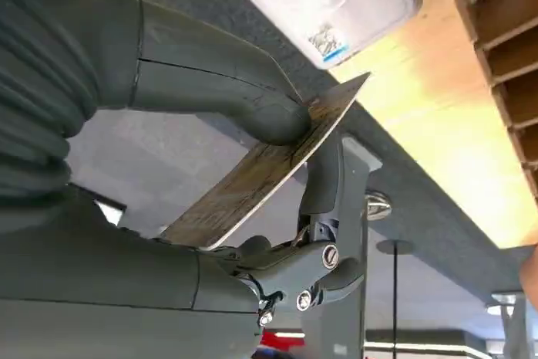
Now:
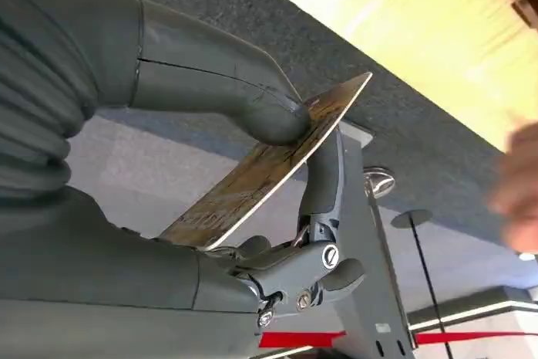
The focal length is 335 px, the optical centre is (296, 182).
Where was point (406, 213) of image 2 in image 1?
[392, 241]
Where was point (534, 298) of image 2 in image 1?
[489, 350]
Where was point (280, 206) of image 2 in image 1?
[275, 201]
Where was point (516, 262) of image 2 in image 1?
[483, 313]
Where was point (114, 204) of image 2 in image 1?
[118, 156]
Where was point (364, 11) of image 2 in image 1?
[406, 113]
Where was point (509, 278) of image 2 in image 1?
[471, 326]
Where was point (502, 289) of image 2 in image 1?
[462, 333]
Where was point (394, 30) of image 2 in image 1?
[428, 133]
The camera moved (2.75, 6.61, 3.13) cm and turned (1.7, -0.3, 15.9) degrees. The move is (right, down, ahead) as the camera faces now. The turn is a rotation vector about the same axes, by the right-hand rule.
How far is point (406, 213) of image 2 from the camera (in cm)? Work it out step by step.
Match in image 1: (392, 241)
Lens distortion: small
With the camera's turn undone = (392, 241) rotated by (-1.7, 0.3, -15.9) degrees = (408, 222)
Shift in y = 222 - 213 = 9 px, too small to triangulate
Depth ≈ 236.4 cm
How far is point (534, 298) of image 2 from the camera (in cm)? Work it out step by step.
Match in image 1: (489, 350)
Lens distortion: small
With the camera's turn undone = (489, 350) rotated by (-1.7, 0.3, -15.9) degrees = (535, 302)
Shift in y = 302 - 298 = 4 px, too small to triangulate
Depth ≈ 458.7 cm
